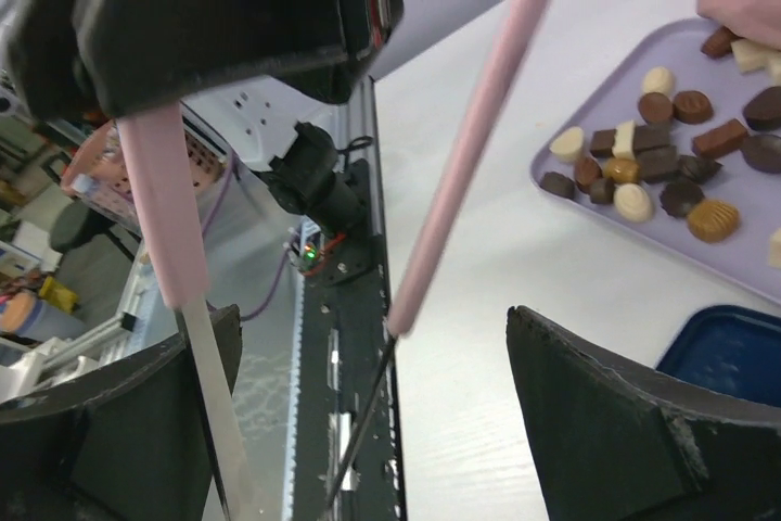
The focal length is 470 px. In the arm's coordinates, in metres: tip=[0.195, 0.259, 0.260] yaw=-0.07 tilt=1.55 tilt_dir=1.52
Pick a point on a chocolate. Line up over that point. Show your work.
Chocolate: at (767, 151)
Going straight down, the gripper lands at: (372, 314)
Error right in the picture ≈ 0.188 m
Error up in the picture ≈ 0.191 m
Picture right, in the arm's axes = (cos(yaw), sin(yaw)) = (cos(-0.07), sin(-0.07)) = (0.998, -0.070)
Picture up, in the arm's axes = (-sin(yaw), cos(yaw)) = (0.070, 0.998)
Move = error right × picture right + error up × picture up = 0.188 × (0.998, -0.070) + 0.191 × (0.070, 0.998) = (0.201, 0.177) m
New position = tip + move = (0.195, 0.259) + (0.201, 0.177) = (0.396, 0.436) m
Length of the move = √(0.201² + 0.177²) = 0.268 m
Lined up before moving (within 0.02 m)? 0.268 ≥ 0.02, so no
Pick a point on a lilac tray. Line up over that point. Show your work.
Lilac tray: at (773, 203)
Going straight down, the gripper lands at: (372, 314)
Error right in the picture ≈ 0.178 m
Error up in the picture ≈ 0.158 m
Picture right, in the arm's axes = (cos(yaw), sin(yaw)) = (cos(-0.07), sin(-0.07)) = (0.998, -0.070)
Picture up, in the arm's axes = (-sin(yaw), cos(yaw)) = (0.070, 0.998)
Move = error right × picture right + error up × picture up = 0.178 × (0.998, -0.070) + 0.158 × (0.070, 0.998) = (0.189, 0.145) m
New position = tip + move = (0.195, 0.259) + (0.189, 0.145) = (0.384, 0.404) m
Length of the move = √(0.189² + 0.145²) = 0.238 m
Lined up before moving (within 0.02 m)? 0.238 ≥ 0.02, so no
